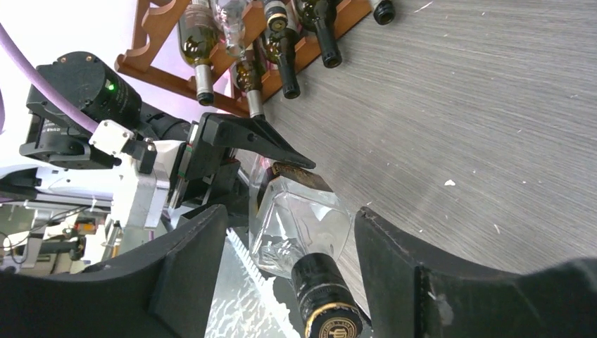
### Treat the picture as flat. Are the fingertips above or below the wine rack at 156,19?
In the picture, the fingertips are below the wine rack at 156,19.

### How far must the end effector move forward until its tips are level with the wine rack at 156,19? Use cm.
Close to 36.2 cm.

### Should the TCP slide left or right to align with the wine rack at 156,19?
Should be left.

